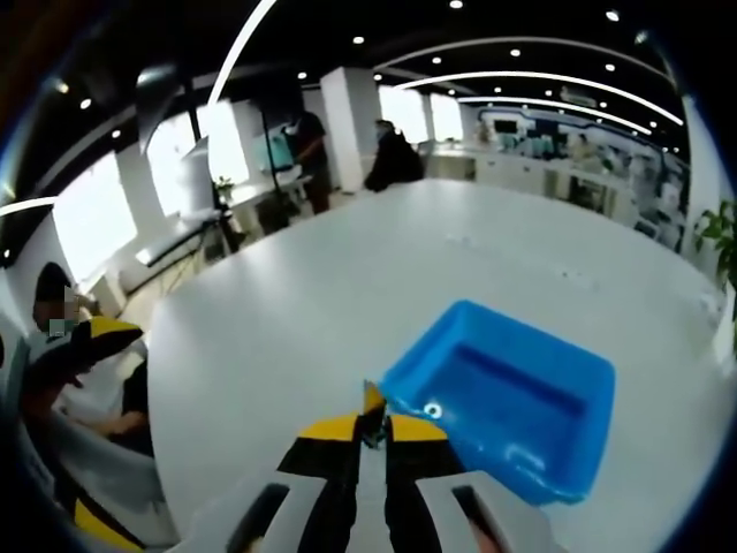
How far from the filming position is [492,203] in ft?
2.081

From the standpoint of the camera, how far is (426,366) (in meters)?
0.204

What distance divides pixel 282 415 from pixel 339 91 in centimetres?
382.3

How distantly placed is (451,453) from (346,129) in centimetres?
383.0

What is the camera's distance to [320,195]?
2222mm

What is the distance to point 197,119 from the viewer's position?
48.7cm

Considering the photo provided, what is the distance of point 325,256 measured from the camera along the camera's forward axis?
1.534ft

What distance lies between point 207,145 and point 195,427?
0.633 m

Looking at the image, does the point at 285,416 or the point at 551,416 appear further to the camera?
the point at 285,416

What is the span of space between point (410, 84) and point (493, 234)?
5.044 meters

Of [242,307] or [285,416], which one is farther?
[242,307]

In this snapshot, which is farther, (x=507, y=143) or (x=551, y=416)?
(x=507, y=143)

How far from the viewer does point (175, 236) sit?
0.522m

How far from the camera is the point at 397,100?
11.970 ft

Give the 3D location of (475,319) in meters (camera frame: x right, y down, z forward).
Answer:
(0.097, 0.025, 0.215)

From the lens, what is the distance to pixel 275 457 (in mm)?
167

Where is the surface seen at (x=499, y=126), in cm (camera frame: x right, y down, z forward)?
(230.3, -301.7, 321.1)

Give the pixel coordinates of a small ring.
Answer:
[432, 409]
